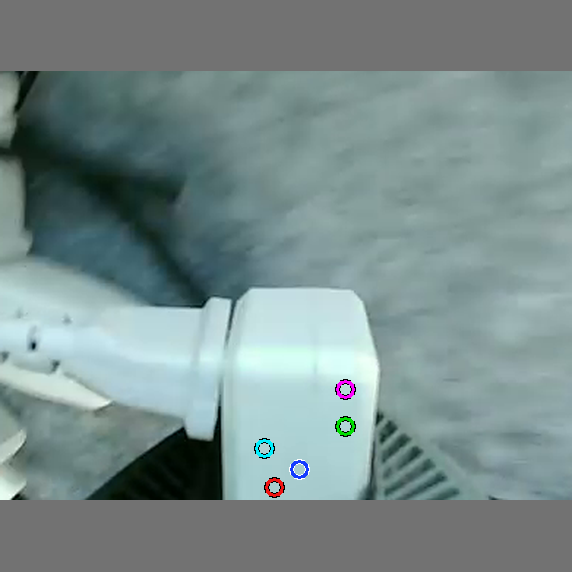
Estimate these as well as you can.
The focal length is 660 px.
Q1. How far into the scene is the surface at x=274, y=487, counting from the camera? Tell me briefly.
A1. The estimated depth of the surface at x=274, y=487 from the camera is 10.4cm.

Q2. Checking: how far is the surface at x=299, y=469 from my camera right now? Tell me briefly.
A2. Seen from the camera, the surface at x=299, y=469 lies at a depth of 10.3cm.

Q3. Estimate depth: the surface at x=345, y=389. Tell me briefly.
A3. Measured from the camera, the surface at x=345, y=389 is 9.8cm away.

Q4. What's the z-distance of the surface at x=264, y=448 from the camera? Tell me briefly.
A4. The surface at x=264, y=448 is at a depth of 10.2cm.

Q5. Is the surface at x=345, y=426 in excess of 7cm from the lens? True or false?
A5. true

